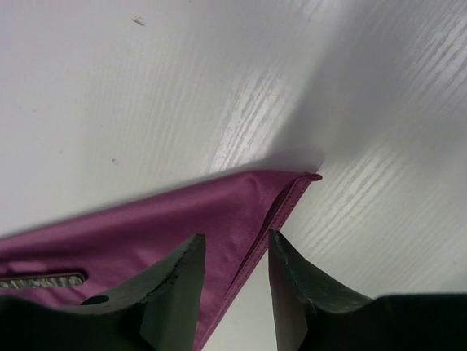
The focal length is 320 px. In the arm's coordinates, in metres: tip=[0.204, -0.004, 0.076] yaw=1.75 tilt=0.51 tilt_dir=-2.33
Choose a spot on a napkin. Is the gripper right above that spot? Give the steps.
Napkin: at (189, 211)
Going straight down, the gripper lands at: (266, 192)
Offset right in the image ~ -0.055 m
Offset up in the image ~ -0.022 m
Image right, in the arm's axes = (cos(yaw), sin(yaw)) = (cos(1.75), sin(1.75)) = (-0.178, 0.984)
Image up, in the arm's axes = (-sin(yaw), cos(yaw)) = (-0.984, -0.178)
Move = offset right * image right + offset up * image up = -0.055 * (-0.178, 0.984) + (-0.022) * (-0.984, -0.178) = (0.031, -0.050) m
Goal = tip + move = (0.204, -0.004) + (0.031, -0.050) = (0.235, -0.054) m
Distance to move = sqrt(0.031**2 + (-0.050)**2) = 0.059 m
Lined up (within 0.02 m)? 0.059 >= 0.02, so no
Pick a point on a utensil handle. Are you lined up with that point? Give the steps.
Utensil handle: at (38, 283)
Going straight down, the gripper lands at: (266, 192)
Offset right in the image ~ -0.224 m
Offset up in the image ~ -0.125 m
Image right, in the arm's axes = (cos(yaw), sin(yaw)) = (cos(1.75), sin(1.75)) = (-0.178, 0.984)
Image up, in the arm's axes = (-sin(yaw), cos(yaw)) = (-0.984, -0.178)
Move = offset right * image right + offset up * image up = -0.224 * (-0.178, 0.984) + (-0.125) * (-0.984, -0.178) = (0.163, -0.198) m
Goal = tip + move = (0.204, -0.004) + (0.163, -0.198) = (0.367, -0.202) m
Distance to move = sqrt(0.163**2 + (-0.198)**2) = 0.256 m
Lined up (within 0.02 m)? 0.256 >= 0.02, so no
